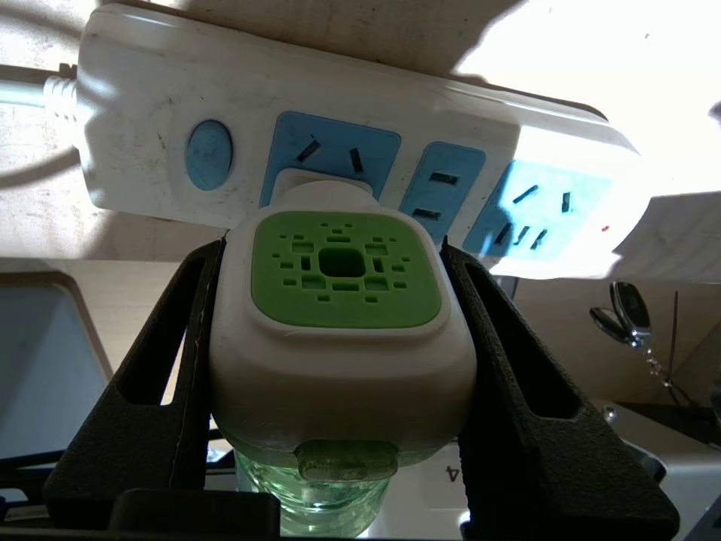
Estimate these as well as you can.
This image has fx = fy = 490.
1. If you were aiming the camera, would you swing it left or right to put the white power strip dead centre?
Left.
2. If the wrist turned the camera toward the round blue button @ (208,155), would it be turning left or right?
Left.
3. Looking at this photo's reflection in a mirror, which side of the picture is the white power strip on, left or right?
Right.
